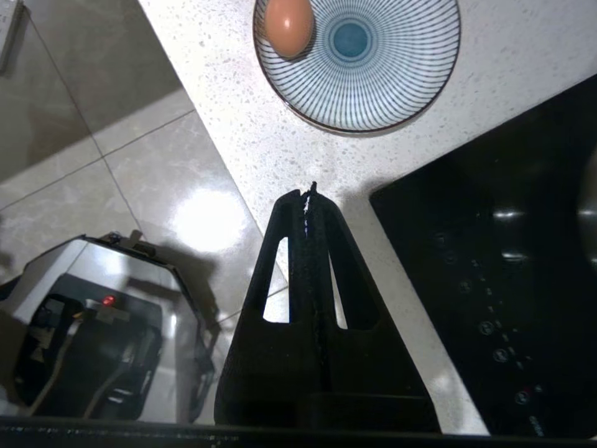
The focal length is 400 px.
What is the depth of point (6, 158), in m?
1.177
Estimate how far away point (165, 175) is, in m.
1.199
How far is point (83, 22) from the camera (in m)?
1.175
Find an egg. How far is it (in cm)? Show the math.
Position in the image: (288, 28)
Edges: (264, 29), (312, 29)
Apparent size = 312 - 264 = 48 px
Real size: about 4.0 cm
Depth = focal length * real size / apparent size = 400 * 4.0 / 48 = 33.3 cm
